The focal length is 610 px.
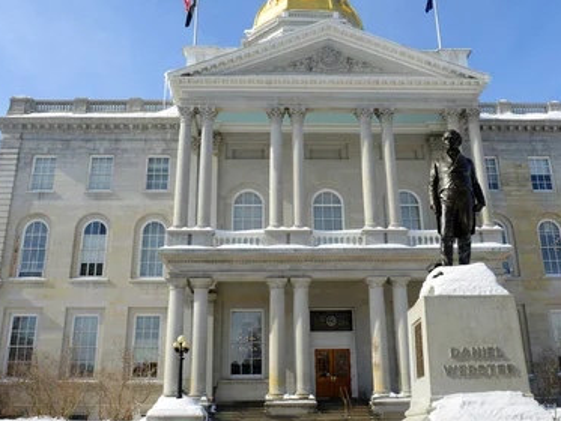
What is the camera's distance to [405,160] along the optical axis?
29913mm

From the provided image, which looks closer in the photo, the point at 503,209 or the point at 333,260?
the point at 333,260

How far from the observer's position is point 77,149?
31.1m

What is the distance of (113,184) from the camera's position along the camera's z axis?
100ft

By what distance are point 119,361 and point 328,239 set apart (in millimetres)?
10957

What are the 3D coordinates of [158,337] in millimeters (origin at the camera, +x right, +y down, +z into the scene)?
(-5529, 5766, 28105)

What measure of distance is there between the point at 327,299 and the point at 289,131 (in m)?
8.34

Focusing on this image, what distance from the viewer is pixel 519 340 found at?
24.3ft

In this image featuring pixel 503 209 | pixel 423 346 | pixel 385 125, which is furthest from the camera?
pixel 503 209

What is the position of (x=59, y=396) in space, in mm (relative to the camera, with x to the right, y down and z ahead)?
(-8900, 7472, 25085)

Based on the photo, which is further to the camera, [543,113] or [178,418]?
[543,113]

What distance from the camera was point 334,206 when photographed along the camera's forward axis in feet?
95.4

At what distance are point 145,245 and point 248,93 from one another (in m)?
9.35

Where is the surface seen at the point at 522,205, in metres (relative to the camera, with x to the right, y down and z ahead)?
(12.36, -0.28, 30.85)

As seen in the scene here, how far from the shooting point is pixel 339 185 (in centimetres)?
2919

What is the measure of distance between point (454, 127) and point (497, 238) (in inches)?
205

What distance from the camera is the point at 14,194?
1198 inches

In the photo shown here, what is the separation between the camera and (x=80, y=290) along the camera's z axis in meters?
28.8

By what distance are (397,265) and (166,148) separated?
14.0 meters

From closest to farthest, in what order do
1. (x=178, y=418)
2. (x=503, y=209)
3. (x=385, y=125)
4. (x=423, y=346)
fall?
(x=423, y=346) < (x=178, y=418) < (x=385, y=125) < (x=503, y=209)

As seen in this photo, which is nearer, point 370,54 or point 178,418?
point 178,418

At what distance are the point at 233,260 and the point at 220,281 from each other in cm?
182

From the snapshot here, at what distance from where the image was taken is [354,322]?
26.6 m
